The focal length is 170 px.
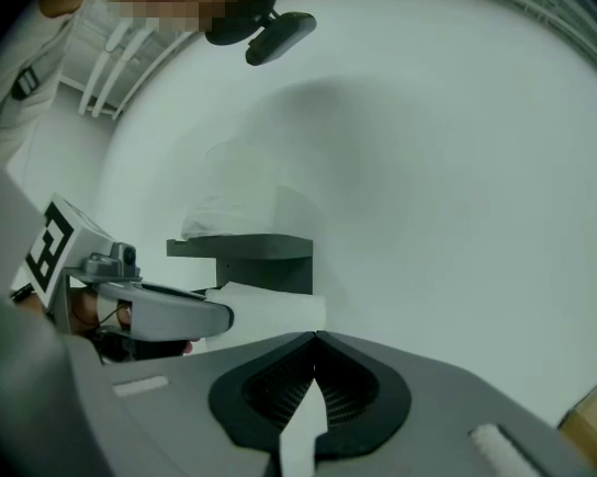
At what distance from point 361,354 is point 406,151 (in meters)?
0.239

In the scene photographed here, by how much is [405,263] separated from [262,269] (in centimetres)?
18.9

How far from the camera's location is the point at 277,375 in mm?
64

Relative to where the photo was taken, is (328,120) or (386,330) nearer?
(386,330)

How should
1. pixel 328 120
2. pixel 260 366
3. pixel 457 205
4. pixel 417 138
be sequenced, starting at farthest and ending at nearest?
pixel 328 120, pixel 417 138, pixel 457 205, pixel 260 366

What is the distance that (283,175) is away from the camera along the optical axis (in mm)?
239

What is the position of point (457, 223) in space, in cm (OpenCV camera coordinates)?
(19.4, -2.3, 15.3)

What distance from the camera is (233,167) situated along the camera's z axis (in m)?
0.158

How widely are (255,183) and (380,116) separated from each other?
207mm

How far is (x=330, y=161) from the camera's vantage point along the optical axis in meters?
0.217

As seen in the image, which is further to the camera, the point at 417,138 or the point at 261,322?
the point at 417,138

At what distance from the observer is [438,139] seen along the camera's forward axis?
0.550ft

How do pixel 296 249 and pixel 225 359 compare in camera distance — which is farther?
pixel 296 249

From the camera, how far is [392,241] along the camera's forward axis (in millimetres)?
180

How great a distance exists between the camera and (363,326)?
181mm

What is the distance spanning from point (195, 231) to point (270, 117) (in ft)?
0.794

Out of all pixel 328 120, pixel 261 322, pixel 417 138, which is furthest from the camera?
pixel 328 120

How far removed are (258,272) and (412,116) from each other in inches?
12.76

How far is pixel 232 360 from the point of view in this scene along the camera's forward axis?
2.56 inches

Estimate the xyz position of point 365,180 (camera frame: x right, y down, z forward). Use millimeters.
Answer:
(86, -76, 198)

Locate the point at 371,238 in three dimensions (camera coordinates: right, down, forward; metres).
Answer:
(0.089, -0.001, 0.190)

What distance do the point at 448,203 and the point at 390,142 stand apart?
113 millimetres

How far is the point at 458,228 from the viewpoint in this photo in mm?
152
